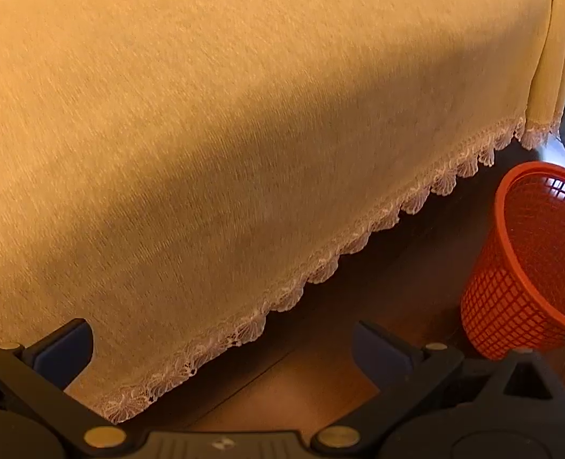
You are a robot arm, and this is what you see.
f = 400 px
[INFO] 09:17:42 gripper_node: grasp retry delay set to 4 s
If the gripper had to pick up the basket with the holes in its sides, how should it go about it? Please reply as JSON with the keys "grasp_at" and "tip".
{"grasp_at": "the rim", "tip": "pinch gently and lift straight up so it doesn't tip over"}
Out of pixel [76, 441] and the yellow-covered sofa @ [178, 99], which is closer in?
pixel [76, 441]
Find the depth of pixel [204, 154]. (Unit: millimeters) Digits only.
209
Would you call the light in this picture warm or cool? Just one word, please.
Warm
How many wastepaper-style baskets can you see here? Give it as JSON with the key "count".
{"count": 1}
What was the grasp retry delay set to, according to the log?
4 seconds
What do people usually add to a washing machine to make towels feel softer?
Fabric softener
